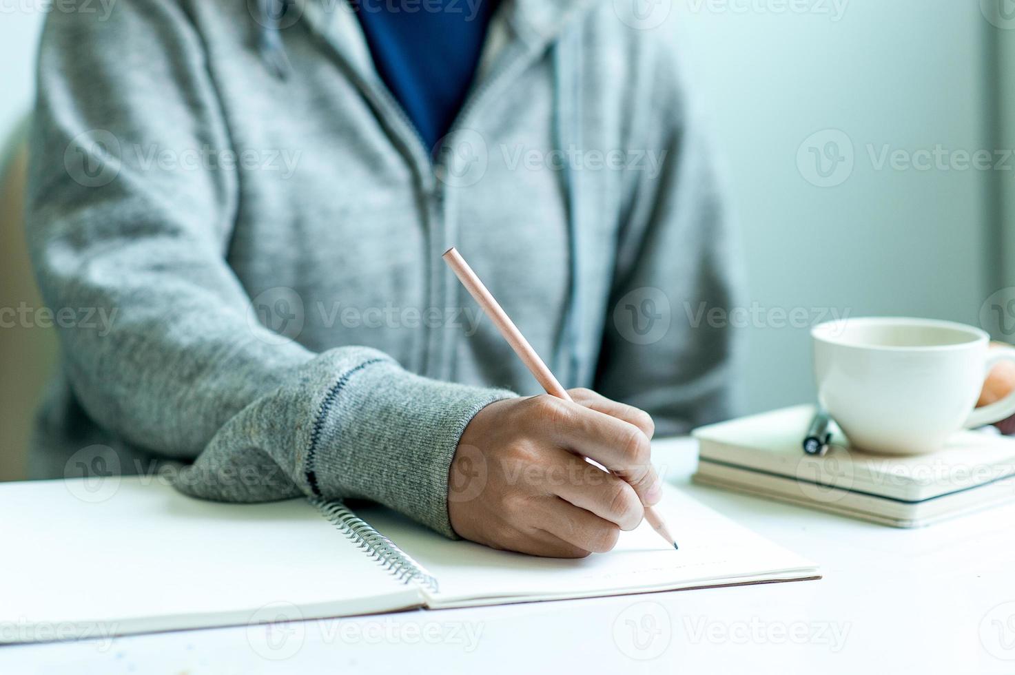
how far is the blank white page at (601, 572) from the knit sleeve cuff at (392, 439) in real life
(in metres) -> 0.124 m
the spiral wire binding at (375, 544) how wide
(in metres) -> 0.011 m
width of the knit sleeve cuff at (392, 439)? (in metres) -> 0.079 m
Please tell me the depth of the blank white page at (601, 572) as seen from the camera. (in metres) -> 0.646 m
What's the range from the camera to the spiral wire binding at (375, 544)? (in metres) -> 0.670 m
